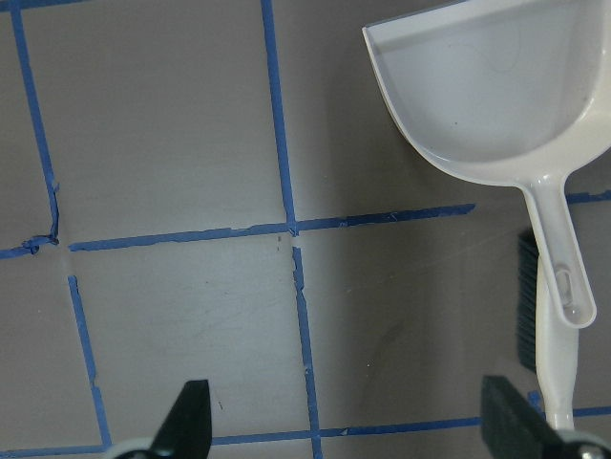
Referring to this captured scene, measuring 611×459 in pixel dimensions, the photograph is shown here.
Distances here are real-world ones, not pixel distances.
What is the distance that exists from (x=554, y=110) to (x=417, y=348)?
27.6cm

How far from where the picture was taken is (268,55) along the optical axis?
0.421m

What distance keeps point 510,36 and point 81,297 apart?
0.504m

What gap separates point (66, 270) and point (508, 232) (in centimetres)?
46.3

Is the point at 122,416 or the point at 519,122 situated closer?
the point at 519,122

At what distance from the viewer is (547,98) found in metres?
0.427

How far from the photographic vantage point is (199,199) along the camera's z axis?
45.4 centimetres

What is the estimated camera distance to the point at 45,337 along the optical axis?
0.492m

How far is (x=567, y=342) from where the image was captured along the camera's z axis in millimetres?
432

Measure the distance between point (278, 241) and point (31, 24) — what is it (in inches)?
12.21

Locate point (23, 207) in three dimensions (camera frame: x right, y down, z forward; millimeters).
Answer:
(-298, -23, 460)

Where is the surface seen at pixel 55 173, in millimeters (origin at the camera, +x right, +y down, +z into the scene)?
(-259, -57, 451)

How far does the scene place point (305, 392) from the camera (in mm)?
497

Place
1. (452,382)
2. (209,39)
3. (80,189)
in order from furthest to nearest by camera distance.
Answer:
1. (452,382)
2. (80,189)
3. (209,39)

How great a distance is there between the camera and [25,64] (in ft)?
1.399

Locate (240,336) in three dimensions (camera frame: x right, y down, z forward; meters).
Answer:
(-0.079, 0.115, 0.486)

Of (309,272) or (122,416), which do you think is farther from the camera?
(122,416)

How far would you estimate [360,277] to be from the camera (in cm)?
46.9

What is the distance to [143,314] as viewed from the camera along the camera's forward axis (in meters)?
0.483

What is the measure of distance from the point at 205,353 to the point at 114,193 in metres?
0.195

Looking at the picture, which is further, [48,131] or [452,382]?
[452,382]

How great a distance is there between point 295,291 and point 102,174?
9.01 inches

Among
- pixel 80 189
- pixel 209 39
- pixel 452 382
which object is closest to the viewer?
pixel 209 39
